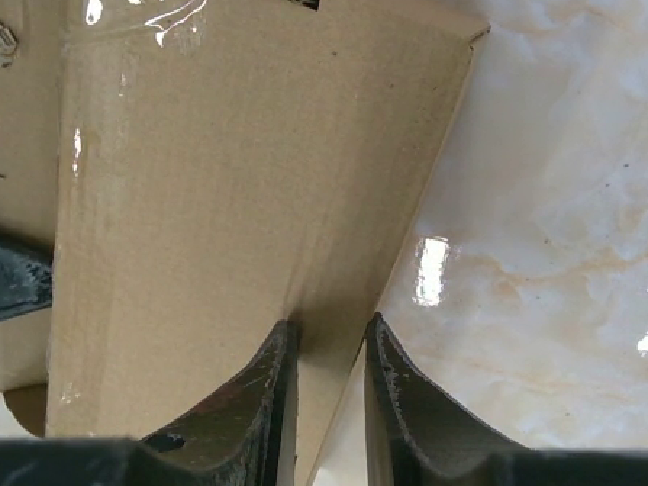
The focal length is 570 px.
[request] Which is nearest the camera out of point (518, 417) and point (468, 81)?
[reply] Point (468, 81)
[request] Taking depth into account, what's the distance between point (293, 244) and point (621, 383)?
[reply] 12 centimeters
[request] Point (12, 251) further away than point (576, 148)? Return a boolean.
[reply] True
